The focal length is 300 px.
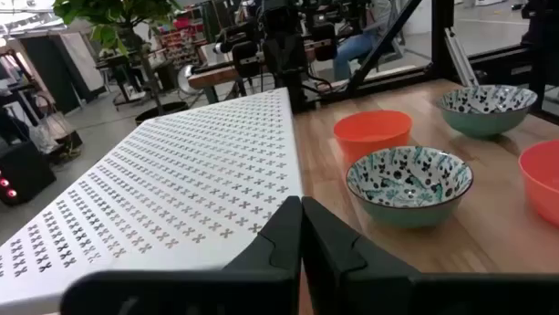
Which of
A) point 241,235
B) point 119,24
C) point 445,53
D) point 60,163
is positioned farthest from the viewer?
point 60,163

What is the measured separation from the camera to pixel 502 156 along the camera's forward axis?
39.2 cm

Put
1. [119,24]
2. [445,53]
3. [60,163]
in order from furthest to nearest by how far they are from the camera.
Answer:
[60,163] → [445,53] → [119,24]

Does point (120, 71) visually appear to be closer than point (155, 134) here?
No

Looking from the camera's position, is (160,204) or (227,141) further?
(227,141)

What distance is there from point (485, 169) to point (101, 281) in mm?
447

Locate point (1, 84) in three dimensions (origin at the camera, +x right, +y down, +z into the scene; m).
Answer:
(-3.248, -0.851, 3.405)

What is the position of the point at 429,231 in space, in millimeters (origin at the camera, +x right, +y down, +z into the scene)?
(157, 77, 307)

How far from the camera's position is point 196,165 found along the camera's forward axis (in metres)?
0.25

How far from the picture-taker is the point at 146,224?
185mm

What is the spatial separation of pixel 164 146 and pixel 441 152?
0.31 metres

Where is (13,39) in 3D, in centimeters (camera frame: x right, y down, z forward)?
(-348.3, -153.7, 382.5)

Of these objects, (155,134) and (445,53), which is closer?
(155,134)

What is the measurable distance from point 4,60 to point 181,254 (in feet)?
15.55

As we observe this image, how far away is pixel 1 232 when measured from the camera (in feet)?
8.00

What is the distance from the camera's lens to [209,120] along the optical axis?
364 millimetres

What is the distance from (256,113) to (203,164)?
0.379 ft

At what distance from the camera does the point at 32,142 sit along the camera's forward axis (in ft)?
10.17

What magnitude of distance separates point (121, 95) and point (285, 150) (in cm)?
596.9

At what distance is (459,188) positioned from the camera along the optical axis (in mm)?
293

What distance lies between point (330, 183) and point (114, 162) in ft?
0.92

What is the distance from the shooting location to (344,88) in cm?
76.0

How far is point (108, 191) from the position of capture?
247 mm
